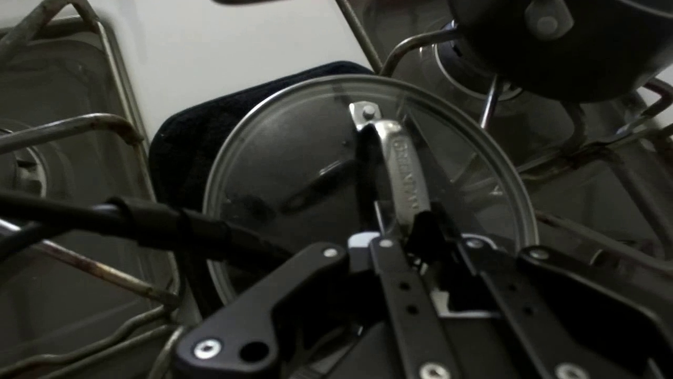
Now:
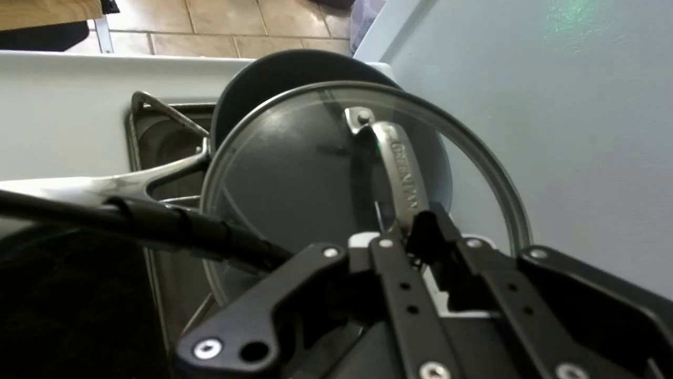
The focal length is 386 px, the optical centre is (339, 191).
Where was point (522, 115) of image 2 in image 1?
out of view
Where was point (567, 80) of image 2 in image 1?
out of view
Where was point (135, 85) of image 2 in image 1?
out of view
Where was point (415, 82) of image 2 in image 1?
out of view
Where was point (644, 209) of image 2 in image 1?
out of view
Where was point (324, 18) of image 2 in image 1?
out of view
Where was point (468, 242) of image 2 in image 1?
on the gripper
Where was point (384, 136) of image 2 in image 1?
moved
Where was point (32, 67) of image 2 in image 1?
out of view
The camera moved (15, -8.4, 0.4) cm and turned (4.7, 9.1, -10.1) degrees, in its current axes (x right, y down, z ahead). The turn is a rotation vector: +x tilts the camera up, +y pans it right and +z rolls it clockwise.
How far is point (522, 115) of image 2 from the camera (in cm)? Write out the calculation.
In image 1: out of view, so can't triangulate
Depth ≈ 37.2 cm
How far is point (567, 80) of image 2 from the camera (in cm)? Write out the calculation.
In image 1: out of view, so can't triangulate
Depth ≈ 33.5 cm
